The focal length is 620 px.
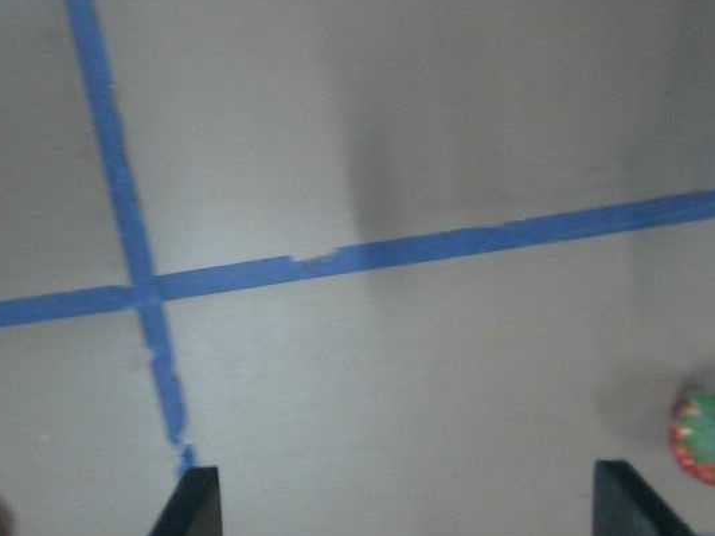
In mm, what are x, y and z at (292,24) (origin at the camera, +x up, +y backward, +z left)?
(78, -199, 21)

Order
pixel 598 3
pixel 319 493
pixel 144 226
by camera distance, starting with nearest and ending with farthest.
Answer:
pixel 598 3, pixel 144 226, pixel 319 493

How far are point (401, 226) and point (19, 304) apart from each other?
14.2 centimetres

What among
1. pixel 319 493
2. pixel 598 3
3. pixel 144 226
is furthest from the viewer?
pixel 319 493

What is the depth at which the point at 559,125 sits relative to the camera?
206 mm

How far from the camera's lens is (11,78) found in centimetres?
20.6

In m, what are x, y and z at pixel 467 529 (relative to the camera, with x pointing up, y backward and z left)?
(-0.104, -0.250, -0.043)

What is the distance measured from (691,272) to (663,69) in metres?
0.07

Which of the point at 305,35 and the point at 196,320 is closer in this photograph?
the point at 305,35

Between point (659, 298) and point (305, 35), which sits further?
point (659, 298)

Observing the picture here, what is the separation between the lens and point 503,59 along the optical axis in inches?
7.89

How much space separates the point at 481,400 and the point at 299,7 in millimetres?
153

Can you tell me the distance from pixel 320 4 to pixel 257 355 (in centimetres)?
12.4

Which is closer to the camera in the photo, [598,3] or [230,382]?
[598,3]

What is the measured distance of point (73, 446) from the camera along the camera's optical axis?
0.797 ft

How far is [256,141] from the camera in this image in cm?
21.0

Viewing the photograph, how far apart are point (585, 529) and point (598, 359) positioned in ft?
0.24

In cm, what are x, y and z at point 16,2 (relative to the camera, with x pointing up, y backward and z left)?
(8.6, -19.9, 11.0)

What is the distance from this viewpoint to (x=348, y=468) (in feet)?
0.80

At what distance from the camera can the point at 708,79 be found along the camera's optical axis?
20.1cm

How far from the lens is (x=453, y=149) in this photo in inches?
8.22

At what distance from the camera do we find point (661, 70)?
0.20 m

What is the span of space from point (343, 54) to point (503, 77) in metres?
0.05
